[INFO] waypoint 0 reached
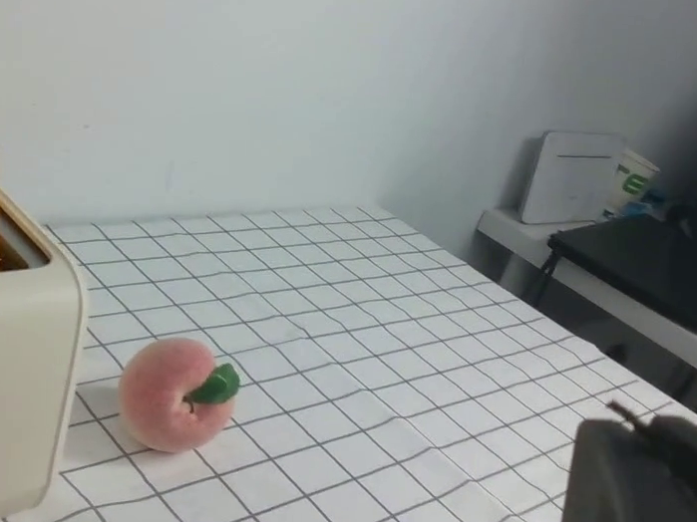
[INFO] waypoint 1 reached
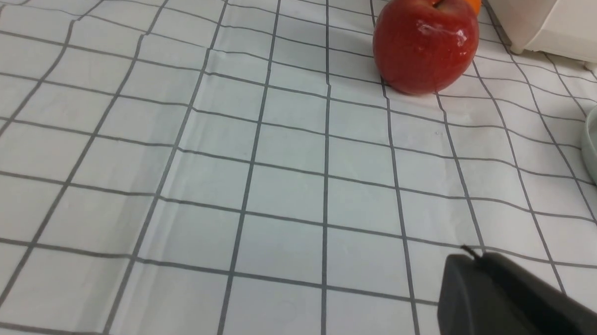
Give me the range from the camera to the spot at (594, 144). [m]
0.35 meters
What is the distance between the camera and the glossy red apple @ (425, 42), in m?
0.29 meters
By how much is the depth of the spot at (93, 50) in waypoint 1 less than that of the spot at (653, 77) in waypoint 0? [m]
1.14 meters
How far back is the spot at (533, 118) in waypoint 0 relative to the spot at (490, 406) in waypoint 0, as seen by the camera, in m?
0.46 meters
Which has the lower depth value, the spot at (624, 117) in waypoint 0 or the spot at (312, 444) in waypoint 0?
The spot at (312, 444) in waypoint 0
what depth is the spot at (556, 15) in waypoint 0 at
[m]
1.19 meters
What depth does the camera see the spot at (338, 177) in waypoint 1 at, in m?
0.26 meters
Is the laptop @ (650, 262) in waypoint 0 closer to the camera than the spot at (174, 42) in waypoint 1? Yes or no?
No
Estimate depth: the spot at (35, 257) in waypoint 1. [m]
0.18 meters
